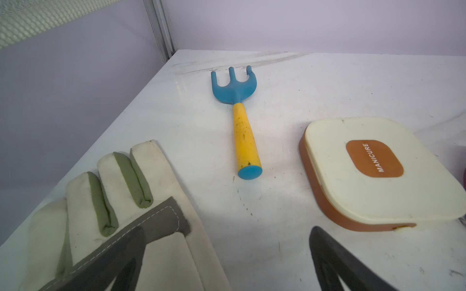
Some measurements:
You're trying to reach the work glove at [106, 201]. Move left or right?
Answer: left
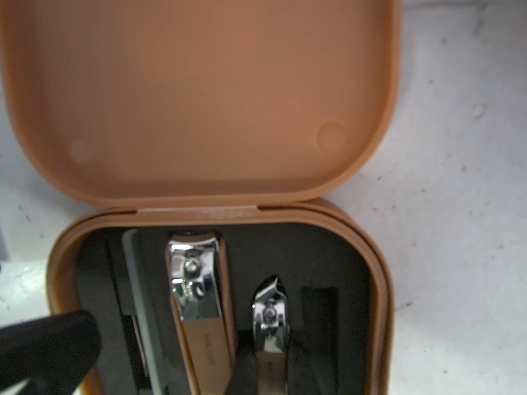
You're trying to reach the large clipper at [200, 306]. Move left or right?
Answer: left
